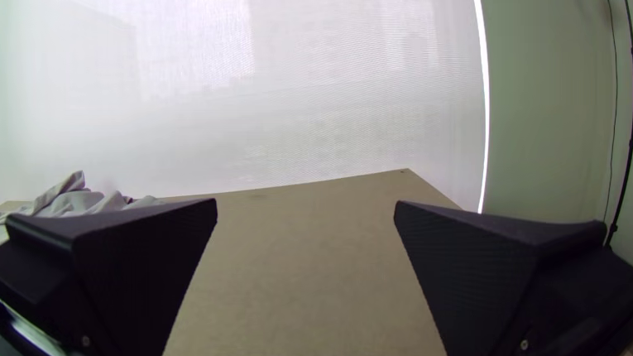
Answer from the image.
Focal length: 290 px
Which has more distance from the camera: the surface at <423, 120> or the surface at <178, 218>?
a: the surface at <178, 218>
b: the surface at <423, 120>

b

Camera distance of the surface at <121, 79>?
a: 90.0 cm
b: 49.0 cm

b

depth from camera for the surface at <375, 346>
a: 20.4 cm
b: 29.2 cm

a

